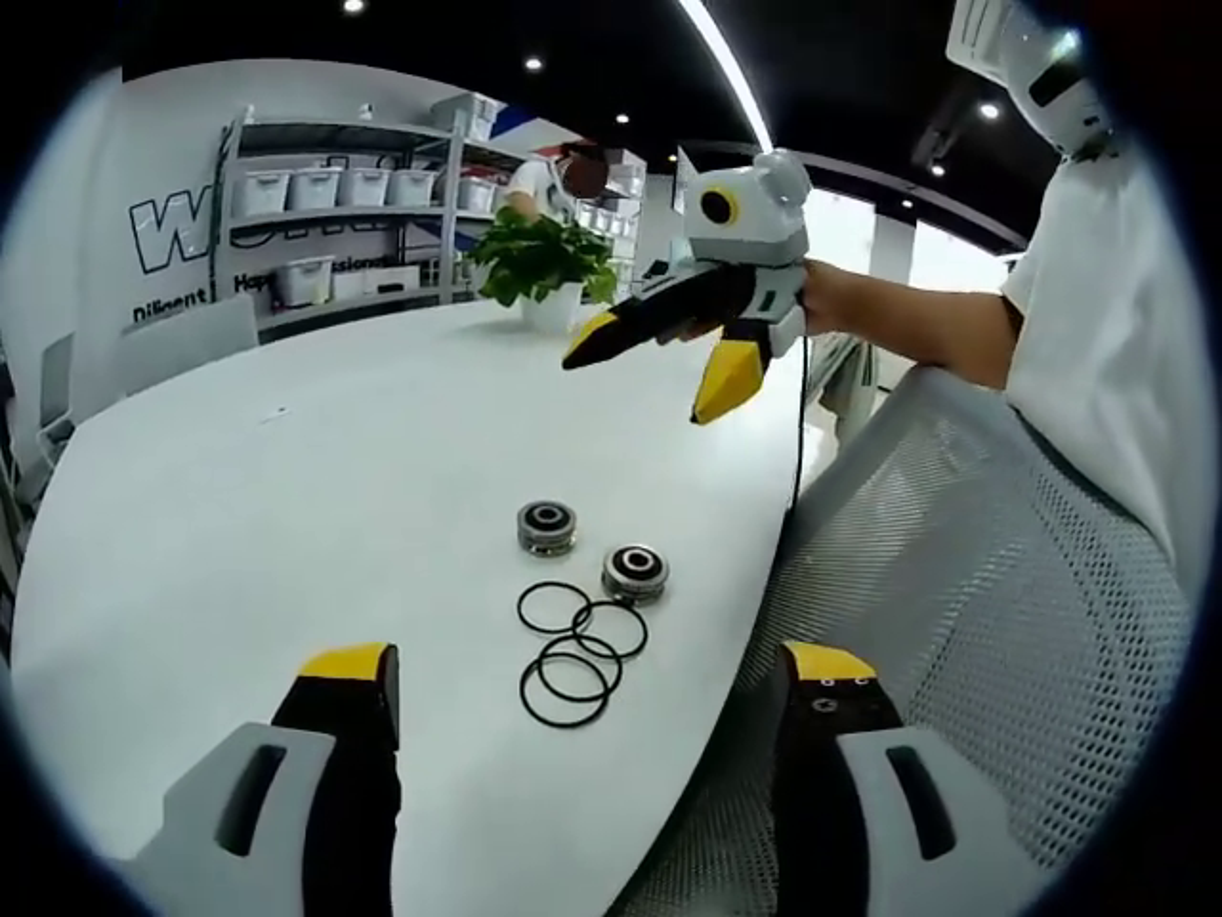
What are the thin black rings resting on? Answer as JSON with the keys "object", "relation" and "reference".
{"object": "thin black rings", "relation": "on", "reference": "white table"}
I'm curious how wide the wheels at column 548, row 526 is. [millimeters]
38 millimetres
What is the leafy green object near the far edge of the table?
It is a potted plant.
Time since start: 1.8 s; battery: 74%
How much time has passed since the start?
1.8 s
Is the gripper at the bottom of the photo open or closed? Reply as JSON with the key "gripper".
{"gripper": "open"}
